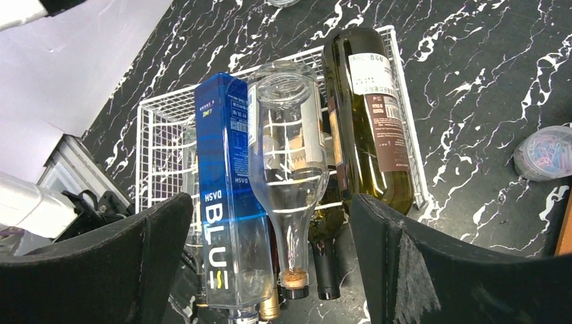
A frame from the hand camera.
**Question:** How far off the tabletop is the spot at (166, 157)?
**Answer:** 9.2 cm

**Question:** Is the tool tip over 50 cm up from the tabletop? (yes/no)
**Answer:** no

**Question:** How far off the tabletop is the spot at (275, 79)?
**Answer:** 18.3 cm

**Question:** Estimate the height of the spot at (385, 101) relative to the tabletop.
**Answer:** 17.4 cm

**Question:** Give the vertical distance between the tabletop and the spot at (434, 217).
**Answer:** 0.0 cm

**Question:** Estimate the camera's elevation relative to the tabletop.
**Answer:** 46.0 cm

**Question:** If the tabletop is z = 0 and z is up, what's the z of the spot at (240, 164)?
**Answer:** 15.9 cm

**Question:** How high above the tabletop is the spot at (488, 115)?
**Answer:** 0.0 cm

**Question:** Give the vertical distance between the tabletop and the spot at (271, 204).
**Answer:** 16.7 cm

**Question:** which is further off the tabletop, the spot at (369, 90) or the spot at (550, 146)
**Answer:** the spot at (369, 90)

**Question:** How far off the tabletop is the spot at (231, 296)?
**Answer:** 16.9 cm

